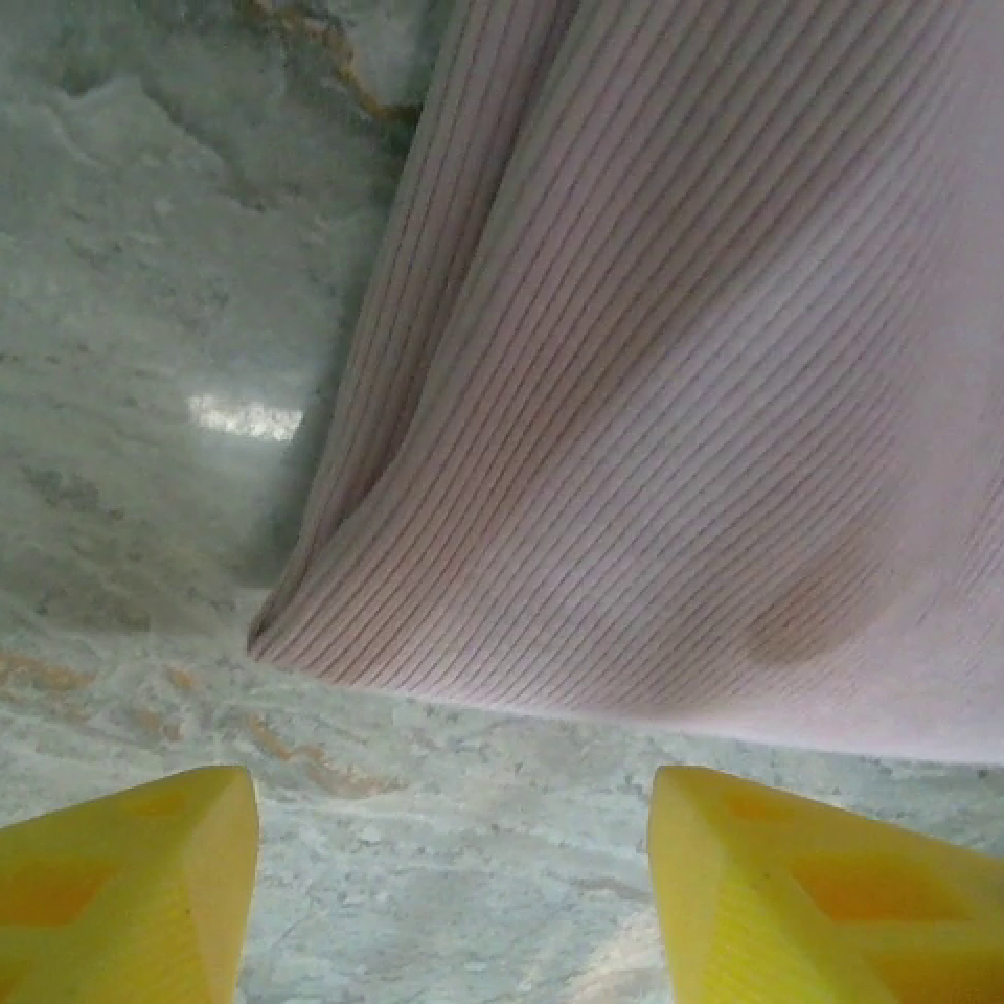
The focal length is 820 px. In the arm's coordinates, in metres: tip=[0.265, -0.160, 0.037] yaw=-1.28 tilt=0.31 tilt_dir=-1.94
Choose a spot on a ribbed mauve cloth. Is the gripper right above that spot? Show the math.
Ribbed mauve cloth: pixel (716, 434)
Spot straight below the gripper: (406, 648)
Error right in the picture ≈ 0.030 m
Error up in the picture ≈ 0.040 m
Picture right, in the arm's axes = (cos(yaw), sin(yaw)) = (cos(-1.28), sin(-1.28)) = (0.287, -0.958)
Picture up, in the arm's axes = (-sin(yaw), cos(yaw)) = (0.958, 0.287)
Move = error right × picture right + error up × picture up = 0.030 × (0.287, -0.958) + 0.040 × (0.958, 0.287) = (0.047, -0.017) m
New position = tip + move = (0.265, -0.160) + (0.047, -0.017) = (0.312, -0.177) m
Distance to move = √(0.047² + (-0.017)²) = 0.050 m
Lined up (within 0.02 m)? 0.050 ≥ 0.02, so no
